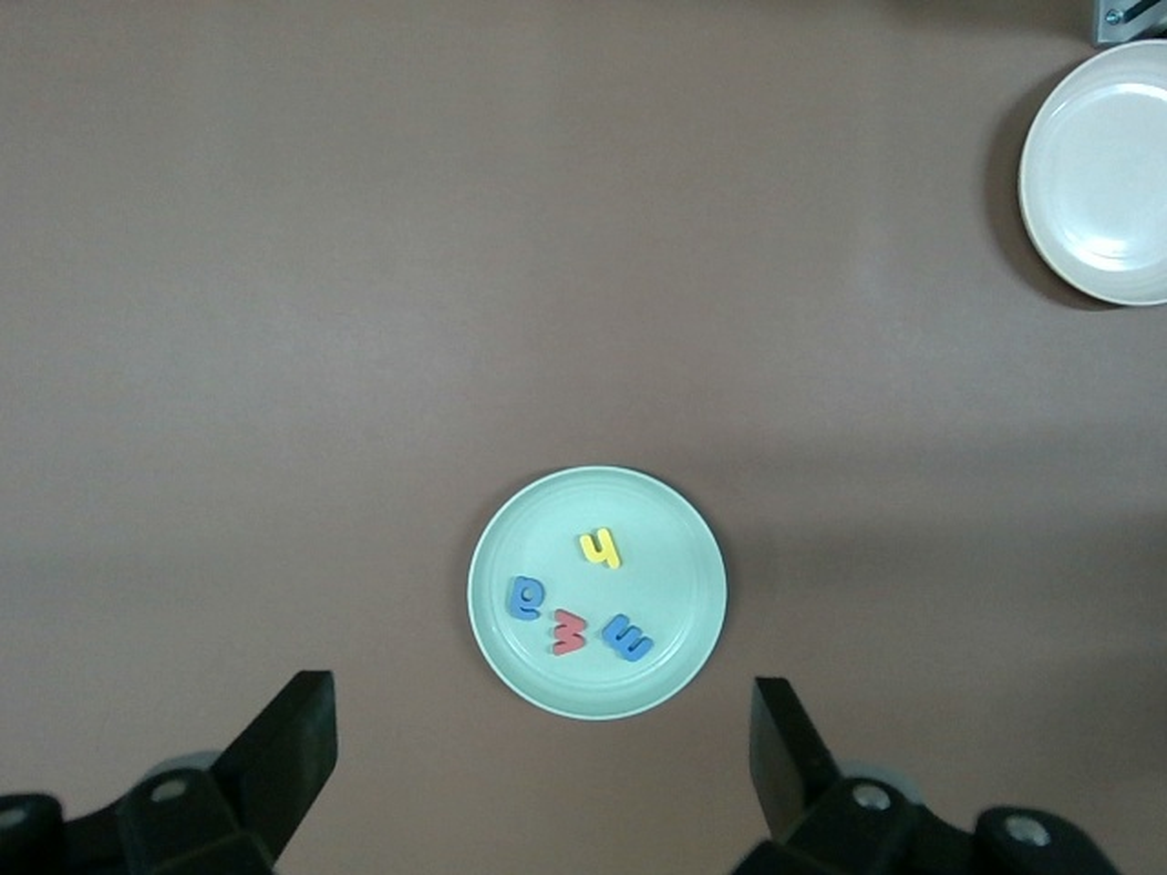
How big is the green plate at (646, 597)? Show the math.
Physical span ≈ 19.9 cm
Edges: (469, 593), (726, 593)
Apparent span = 726 - 469 = 257 px
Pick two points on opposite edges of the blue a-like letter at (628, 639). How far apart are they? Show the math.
Physical span ≈ 3.8 cm
Edges: (609, 623), (644, 654)
Apparent span = sqrt((644 - 609)^2 + (654 - 623)^2) = 47 px
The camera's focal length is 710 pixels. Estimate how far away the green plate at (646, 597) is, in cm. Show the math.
Distance = focal length * physical span / apparent span = 710 * 19.9 / 257 = 55.0 cm
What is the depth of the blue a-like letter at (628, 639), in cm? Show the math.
Distance = focal length * physical span / apparent span = 710 * 3.8 / 47 = 57.4 cm
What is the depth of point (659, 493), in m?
0.55
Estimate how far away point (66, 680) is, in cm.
56.2
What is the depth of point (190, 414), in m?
0.55
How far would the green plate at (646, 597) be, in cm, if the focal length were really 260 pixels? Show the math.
Distance = focal length * physical span / apparent span = 260 * 19.9 / 257 = 20.1 cm
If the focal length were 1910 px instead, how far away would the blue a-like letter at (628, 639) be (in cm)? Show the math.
Distance = focal length * physical span / apparent span = 1910 * 3.8 / 47 = 154.4 cm
